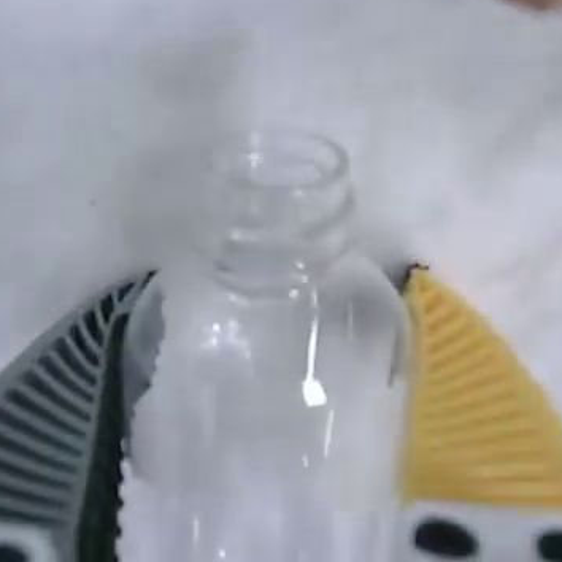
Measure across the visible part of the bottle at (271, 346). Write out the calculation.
True span ~ 5.1 cm
Edge pixels: (124, 346), (408, 346)
Span in the image = 408 - 124 = 284 px
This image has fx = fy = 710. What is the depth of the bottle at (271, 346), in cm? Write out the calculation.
Distance from the camera = focal length * true span / span in the image = 710 * 5.1 / 284 = 12.7 cm
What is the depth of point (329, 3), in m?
0.105
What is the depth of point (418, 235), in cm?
12.0
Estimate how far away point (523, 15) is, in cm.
10.6
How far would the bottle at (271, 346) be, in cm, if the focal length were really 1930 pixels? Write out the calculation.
Distance from the camera = focal length * true span / span in the image = 1930 * 5.1 / 284 = 34.7 cm
